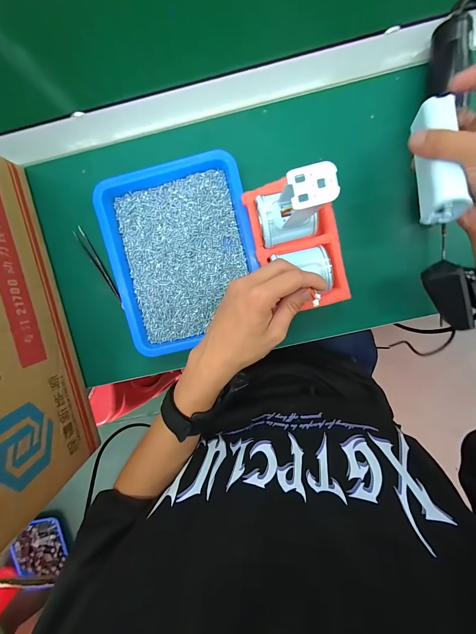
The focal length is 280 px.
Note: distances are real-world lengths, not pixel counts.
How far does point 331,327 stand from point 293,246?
0.129 metres

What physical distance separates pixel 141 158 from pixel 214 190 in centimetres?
11.1

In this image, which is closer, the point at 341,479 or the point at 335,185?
the point at 335,185

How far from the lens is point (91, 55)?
58.4cm

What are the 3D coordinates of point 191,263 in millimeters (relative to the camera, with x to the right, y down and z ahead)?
(-58, -67, 349)

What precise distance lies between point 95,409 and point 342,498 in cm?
57.7

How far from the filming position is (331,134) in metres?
0.346

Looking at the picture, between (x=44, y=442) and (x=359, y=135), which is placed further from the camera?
(x=359, y=135)

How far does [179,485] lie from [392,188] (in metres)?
0.420

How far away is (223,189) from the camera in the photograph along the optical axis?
0.335 metres

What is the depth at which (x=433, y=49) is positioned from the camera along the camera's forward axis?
0.305 m

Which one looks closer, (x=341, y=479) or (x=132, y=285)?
(x=341, y=479)

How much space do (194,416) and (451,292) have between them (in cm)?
27.7

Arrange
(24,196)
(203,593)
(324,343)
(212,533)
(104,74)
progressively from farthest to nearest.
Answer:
(104,74) > (324,343) > (24,196) > (212,533) > (203,593)

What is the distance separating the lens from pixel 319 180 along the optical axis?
0.611 ft

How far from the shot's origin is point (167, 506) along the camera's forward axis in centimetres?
25.2

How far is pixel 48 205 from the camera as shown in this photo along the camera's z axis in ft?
1.159

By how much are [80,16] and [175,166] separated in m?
0.522

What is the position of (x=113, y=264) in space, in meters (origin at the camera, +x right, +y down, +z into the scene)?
(-0.151, -0.064, 0.337)

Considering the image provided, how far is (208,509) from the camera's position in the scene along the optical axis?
0.797ft

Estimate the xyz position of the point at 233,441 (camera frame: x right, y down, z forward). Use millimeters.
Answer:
(-6, 147, 326)

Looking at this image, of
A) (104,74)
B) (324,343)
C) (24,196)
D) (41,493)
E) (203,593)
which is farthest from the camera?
(104,74)

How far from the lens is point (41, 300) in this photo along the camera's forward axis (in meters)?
0.329
